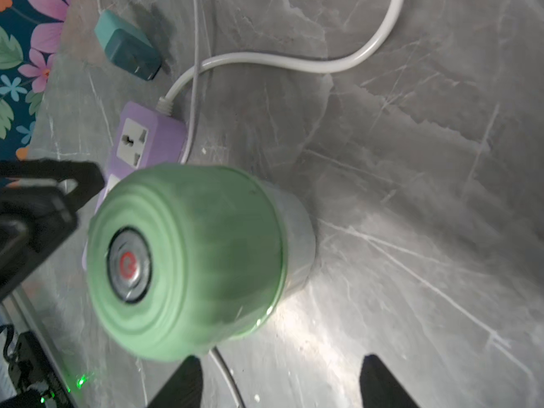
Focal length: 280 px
**Would `dist(the purple power strip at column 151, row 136) > dist(the green grinder)` evaluate to true, with dist measured from the camera?
A) no
B) yes**
B) yes

**If the gripper moved left, as seen from its wrist camera, would that carry it toward the purple power strip?
A) yes
B) no**
A) yes

**From the wrist camera's view, on which side of the gripper, right or left, could another object sit while sharing the purple power strip's side?
A) left
B) right**
A) left

**Cropping away the upper part of the picture bit by bit, which of the green grinder or the plug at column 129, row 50 is the last to remain?
A) the green grinder
B) the plug**
A) the green grinder

**If you spun the picture half a turn, which of the plug or the purple power strip would sit lower in the frame?
A) the purple power strip
B) the plug**
B) the plug

**In pixel coordinates with the origin at the top-left and y increasing downward, which has the smaller y value: the green grinder or the purple power strip?
A) the green grinder
B) the purple power strip**
B) the purple power strip

